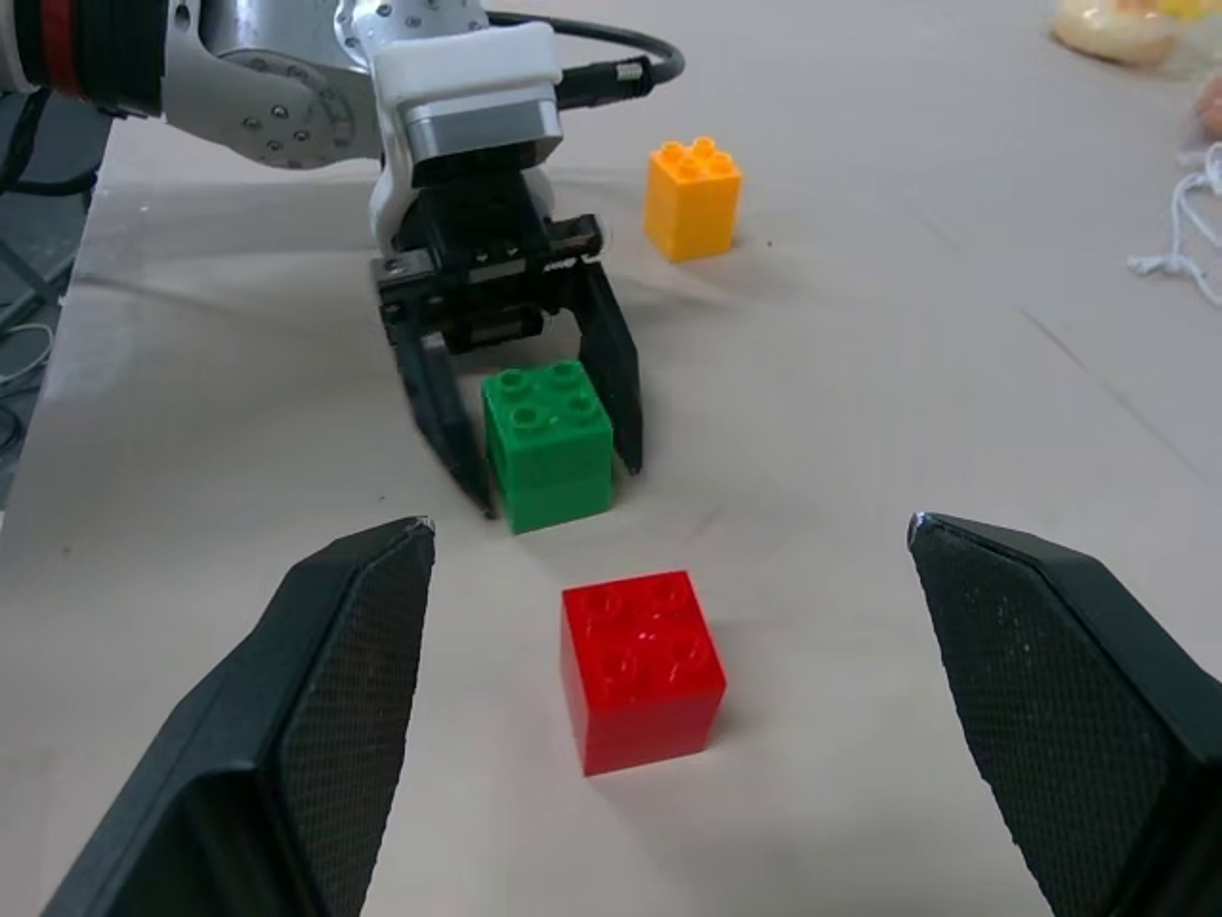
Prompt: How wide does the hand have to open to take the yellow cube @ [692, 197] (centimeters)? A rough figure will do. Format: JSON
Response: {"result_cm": 4}

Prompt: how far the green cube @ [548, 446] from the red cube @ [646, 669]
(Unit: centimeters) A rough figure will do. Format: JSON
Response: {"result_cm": 8}

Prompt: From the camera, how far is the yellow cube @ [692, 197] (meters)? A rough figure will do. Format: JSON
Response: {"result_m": 0.32}

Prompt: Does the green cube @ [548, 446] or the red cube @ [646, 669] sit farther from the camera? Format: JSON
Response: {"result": "green cube"}

